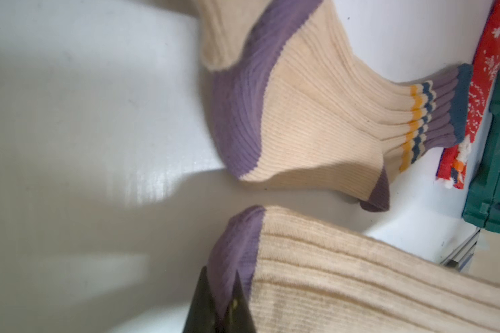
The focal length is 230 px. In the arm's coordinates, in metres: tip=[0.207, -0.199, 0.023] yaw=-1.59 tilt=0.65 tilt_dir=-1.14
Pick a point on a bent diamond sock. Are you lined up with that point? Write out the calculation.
Bent diamond sock: pixel (300, 265)
Spot straight below the gripper: (206, 262)
Gap right in the image ≈ 0.041 m
Gap up in the image ≈ -0.006 m
Image right, in the arm's axes = (cos(yaw), sin(yaw)) = (cos(-1.59), sin(-1.59)) = (-0.019, -1.000)
Image up, in the arm's axes = (-sin(yaw), cos(yaw)) = (1.000, -0.019)
Move = gap right * image right + gap up * image up = 0.041 * (-0.019, -1.000) + (-0.006) * (1.000, -0.019) = (-0.007, -0.041) m
Goal = tip + move = (0.207, -0.199) + (-0.007, -0.041) = (0.200, -0.240) m
Distance to move = sqrt((-0.007)^2 + (-0.041)^2) = 0.042 m
Lined up (within 0.02 m)? 0.042 >= 0.02, so no
